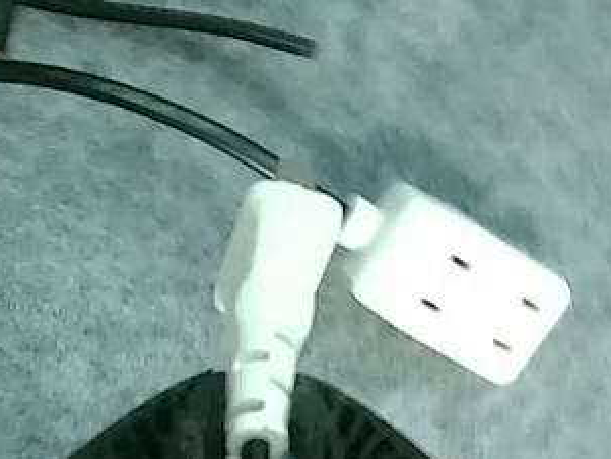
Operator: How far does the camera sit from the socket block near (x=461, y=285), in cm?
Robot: About 20.7 centimetres
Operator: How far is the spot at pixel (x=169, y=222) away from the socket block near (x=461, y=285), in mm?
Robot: About 74 millimetres
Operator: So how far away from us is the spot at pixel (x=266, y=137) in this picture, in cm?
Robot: About 22.2 centimetres
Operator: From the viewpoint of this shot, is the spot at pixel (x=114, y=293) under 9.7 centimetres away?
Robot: No
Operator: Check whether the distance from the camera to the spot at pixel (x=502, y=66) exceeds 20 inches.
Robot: No
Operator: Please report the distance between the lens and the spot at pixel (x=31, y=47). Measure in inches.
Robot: About 8.6 inches
